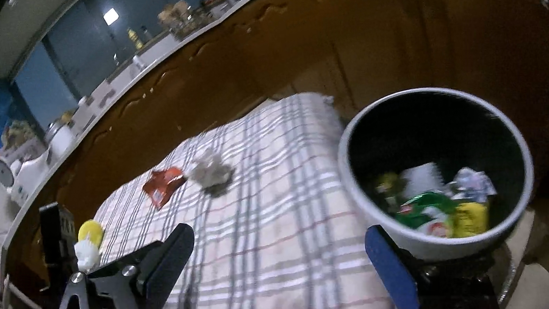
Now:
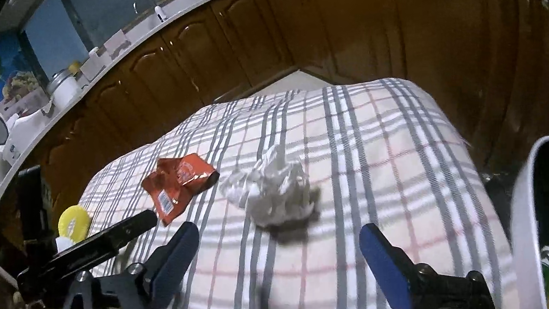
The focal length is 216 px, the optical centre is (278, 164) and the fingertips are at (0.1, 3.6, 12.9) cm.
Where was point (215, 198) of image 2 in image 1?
[186, 187]
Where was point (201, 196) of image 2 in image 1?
[179, 189]
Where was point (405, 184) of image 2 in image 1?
[275, 154]
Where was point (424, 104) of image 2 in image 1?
[304, 106]
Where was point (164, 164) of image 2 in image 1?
[156, 174]
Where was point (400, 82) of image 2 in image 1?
[296, 96]
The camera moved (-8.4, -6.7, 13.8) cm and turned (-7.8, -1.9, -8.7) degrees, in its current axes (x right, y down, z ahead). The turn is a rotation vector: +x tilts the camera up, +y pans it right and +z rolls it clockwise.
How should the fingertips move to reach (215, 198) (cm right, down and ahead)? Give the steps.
Match in image 1: (186, 187)
Lens distortion: small
With the camera's turn undone = (186, 187) rotated by (7.8, 1.9, 8.7) degrees = (194, 144)
Disparity in y = 144 - 198 = -54 px
Pixels from centre = 144 - 164 = -20 px
Depth = (focal length × move down - pixels from centre × move ahead) / disparity = (216 × (-6.7) - (-20) × 13.8) / (-54) = (-1447.2 - (-276)) / (-54) = -1171.2 / (-54) = 21.7 cm
Right of the camera ≈ -6.5 cm
Down from the camera ≈ 3.5 cm
Offset = (right, down, depth) - fingertips = (-6.5, 3.5, 21.7) - (0.1, 3.6, 12.9) = (-6.6, -0.1, 8.8) cm
Would closing now pinch that exact spot? no
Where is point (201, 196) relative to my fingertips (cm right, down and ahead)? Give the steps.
Match in image 1: (179, 189)
Lens distortion: small
With the camera's turn undone = (179, 189) rotated by (7.8, 1.9, 8.7) degrees = (187, 145)
Disparity in y = 145 - 196 = -51 px
Pixels from centre = 145 - 164 = -19 px
Depth = (focal length × move down - pixels from centre × move ahead) / disparity = (216 × (-6.7) - (-19) × 13.8) / (-51) = (-1447.2 - (-262.2)) / (-51) = -1185 / (-51) = 23.2 cm
Right of the camera ≈ -8.7 cm
Down from the camera ≈ 3.7 cm
Offset = (right, down, depth) - fingertips = (-8.7, 3.7, 23.2) - (0.1, 3.6, 12.9) = (-8.8, 0.1, 10.3) cm
Would closing now pinch that exact spot? no
